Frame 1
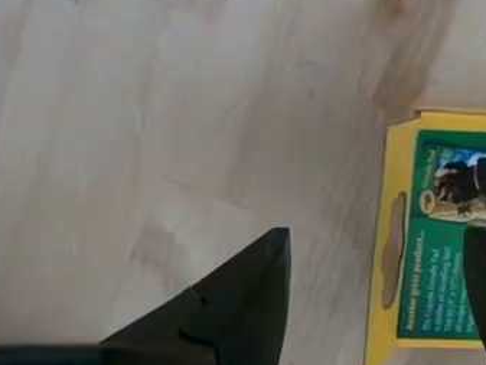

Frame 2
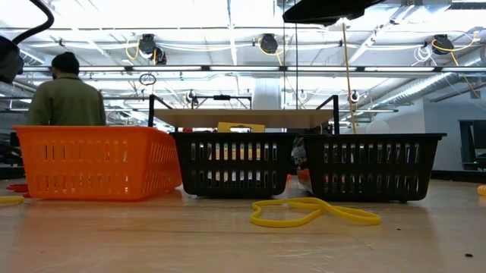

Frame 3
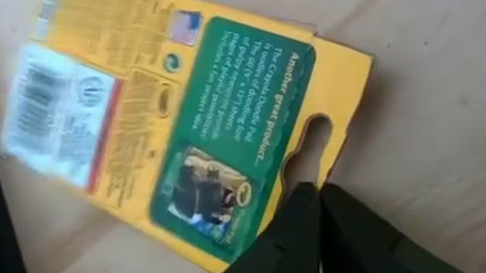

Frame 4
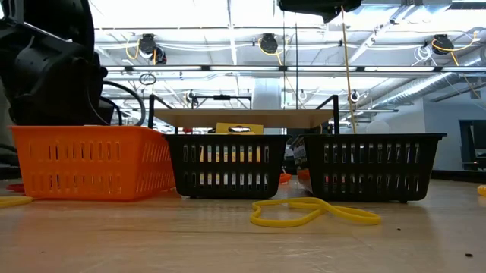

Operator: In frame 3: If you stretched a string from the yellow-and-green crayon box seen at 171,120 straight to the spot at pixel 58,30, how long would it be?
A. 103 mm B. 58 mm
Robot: B
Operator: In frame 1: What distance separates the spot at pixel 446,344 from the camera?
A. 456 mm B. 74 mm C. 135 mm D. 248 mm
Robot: C
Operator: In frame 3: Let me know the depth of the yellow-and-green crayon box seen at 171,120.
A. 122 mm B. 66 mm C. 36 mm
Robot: A
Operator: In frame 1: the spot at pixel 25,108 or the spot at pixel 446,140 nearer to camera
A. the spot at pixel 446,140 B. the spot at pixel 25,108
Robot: A
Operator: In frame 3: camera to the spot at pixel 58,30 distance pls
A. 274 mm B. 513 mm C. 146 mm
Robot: C
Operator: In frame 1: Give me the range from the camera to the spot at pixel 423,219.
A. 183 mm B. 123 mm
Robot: B
